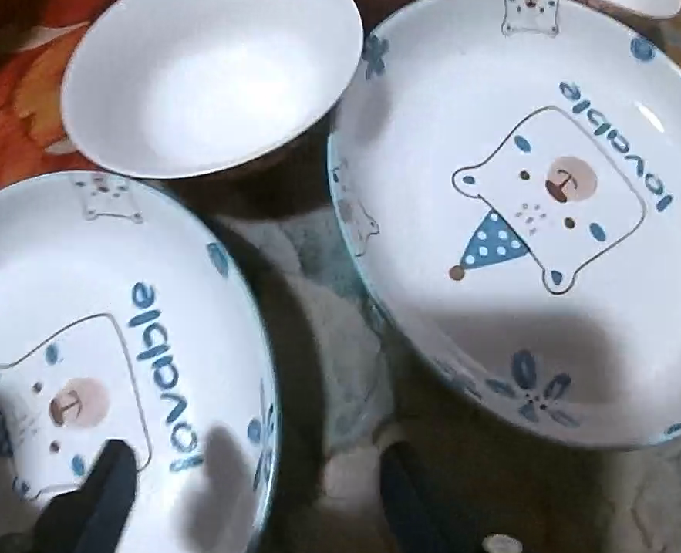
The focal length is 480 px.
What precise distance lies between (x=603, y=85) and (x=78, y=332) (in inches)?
10.02

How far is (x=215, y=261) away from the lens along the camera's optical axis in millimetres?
140

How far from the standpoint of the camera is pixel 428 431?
0.16 meters

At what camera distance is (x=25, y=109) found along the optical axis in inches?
8.41

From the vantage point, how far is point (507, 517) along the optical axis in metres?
0.15

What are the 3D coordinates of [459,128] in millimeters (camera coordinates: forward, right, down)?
(183, 50, -60)

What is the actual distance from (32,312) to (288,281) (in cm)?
10.7

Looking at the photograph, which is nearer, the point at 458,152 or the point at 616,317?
the point at 616,317

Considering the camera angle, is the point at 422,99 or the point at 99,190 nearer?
the point at 99,190

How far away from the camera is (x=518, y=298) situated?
162 millimetres

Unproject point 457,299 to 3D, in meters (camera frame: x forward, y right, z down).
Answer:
(0.162, 0.041, 0.007)

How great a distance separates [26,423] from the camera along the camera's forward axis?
151 millimetres

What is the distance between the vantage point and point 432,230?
0.559 ft

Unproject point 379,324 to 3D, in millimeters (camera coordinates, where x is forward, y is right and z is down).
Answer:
(169, 14, 17)

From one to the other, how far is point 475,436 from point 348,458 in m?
0.05

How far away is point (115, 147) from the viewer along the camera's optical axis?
148 millimetres

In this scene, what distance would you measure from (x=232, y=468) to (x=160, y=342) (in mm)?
53

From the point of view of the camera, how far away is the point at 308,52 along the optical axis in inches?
6.34

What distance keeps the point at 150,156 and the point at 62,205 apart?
0.04m

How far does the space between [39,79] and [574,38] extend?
28.4 centimetres
